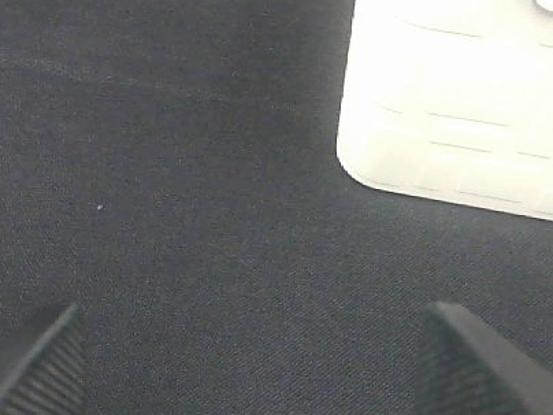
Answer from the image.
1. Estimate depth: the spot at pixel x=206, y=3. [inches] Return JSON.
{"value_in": 22.0}
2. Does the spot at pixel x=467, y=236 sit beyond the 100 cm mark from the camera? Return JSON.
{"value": false}
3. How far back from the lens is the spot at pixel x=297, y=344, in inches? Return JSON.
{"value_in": 15.4}
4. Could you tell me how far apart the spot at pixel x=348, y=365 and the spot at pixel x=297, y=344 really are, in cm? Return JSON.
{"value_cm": 3.0}
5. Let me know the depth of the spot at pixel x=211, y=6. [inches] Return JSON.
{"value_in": 22.0}
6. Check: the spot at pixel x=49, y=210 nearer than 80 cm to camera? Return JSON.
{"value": true}
